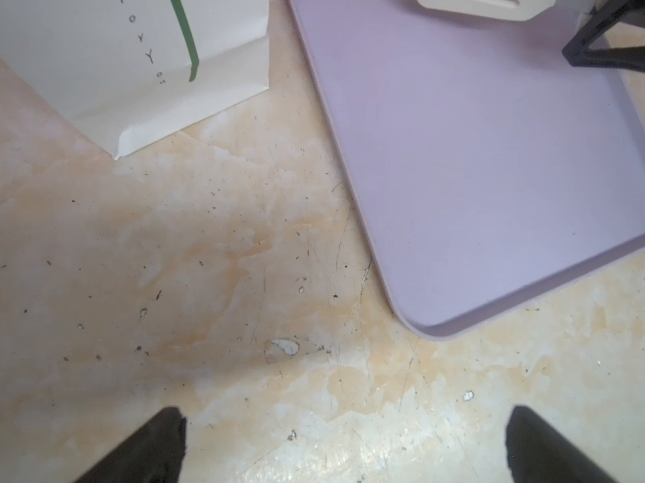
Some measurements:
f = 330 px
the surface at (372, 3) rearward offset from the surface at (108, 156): 4.3 cm
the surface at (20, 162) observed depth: 20.4 cm
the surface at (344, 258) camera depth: 22.1 cm
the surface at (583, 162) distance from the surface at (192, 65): 29.6 cm
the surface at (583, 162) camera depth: 26.1 cm
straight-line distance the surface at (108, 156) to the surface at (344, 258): 15.6 cm
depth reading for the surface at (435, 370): 21.7 cm
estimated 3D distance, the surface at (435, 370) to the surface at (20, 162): 27.7 cm
